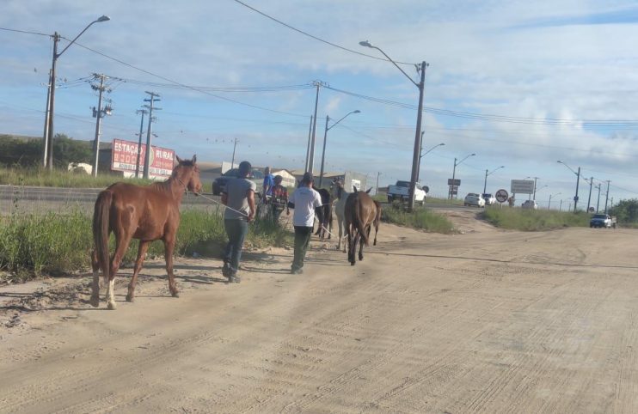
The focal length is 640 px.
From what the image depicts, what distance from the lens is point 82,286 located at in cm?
910

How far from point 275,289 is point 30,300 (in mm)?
3646

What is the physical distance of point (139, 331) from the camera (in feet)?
23.5

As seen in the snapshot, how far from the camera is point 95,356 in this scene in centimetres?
621

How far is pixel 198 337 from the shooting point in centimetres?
711

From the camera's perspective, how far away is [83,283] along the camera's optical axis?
9.30 meters

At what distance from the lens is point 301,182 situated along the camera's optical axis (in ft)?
42.3

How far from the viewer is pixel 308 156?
55062 mm

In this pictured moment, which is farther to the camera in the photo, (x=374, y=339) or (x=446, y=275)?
(x=446, y=275)

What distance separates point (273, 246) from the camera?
52.4ft

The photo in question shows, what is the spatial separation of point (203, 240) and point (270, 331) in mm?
6505

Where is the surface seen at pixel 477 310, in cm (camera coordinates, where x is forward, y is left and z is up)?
(935, -233, -152)

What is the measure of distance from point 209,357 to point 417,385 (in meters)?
2.08

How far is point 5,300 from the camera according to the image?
8.05 metres

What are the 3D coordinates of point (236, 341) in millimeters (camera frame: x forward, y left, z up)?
(7043, 917, -1487)

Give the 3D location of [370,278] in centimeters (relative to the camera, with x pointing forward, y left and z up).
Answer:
(1183, -95, -133)

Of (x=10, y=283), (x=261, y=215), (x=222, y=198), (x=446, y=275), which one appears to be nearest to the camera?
(x=10, y=283)

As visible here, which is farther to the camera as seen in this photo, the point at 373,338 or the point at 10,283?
the point at 10,283

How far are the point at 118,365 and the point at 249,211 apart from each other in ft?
16.0

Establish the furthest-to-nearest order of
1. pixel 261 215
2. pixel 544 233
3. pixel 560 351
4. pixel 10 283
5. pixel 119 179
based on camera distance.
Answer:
1. pixel 119 179
2. pixel 544 233
3. pixel 261 215
4. pixel 10 283
5. pixel 560 351

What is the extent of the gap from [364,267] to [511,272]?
10.6 feet

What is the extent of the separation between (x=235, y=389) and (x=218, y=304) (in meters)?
3.34
